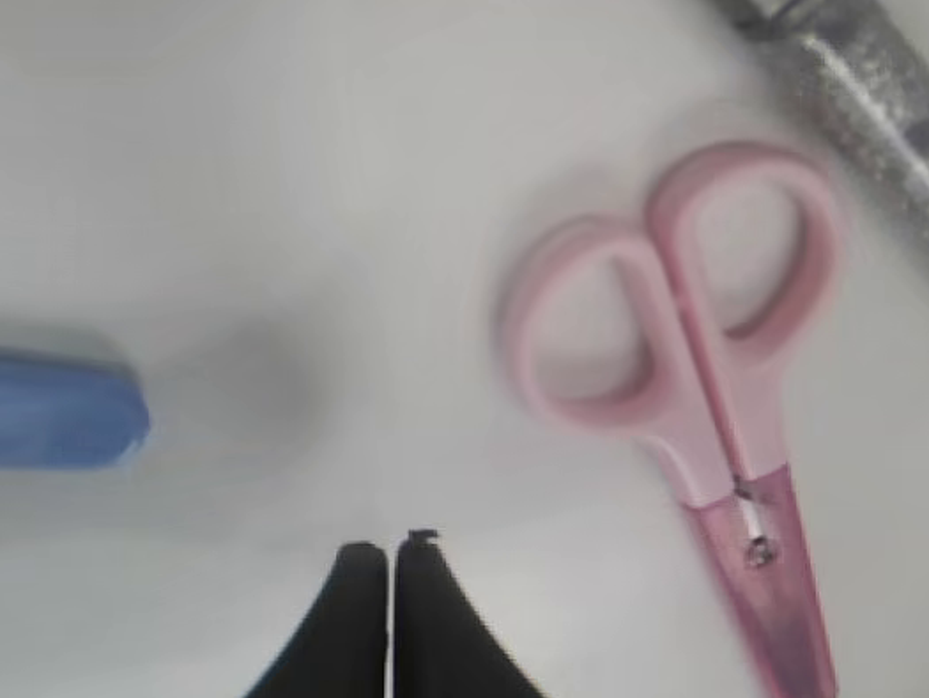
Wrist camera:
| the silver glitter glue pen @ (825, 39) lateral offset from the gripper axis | right by 5cm |
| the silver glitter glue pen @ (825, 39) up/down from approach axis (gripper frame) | up by 7cm |
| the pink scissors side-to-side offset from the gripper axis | right by 5cm |
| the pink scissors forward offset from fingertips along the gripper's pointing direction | 3cm |
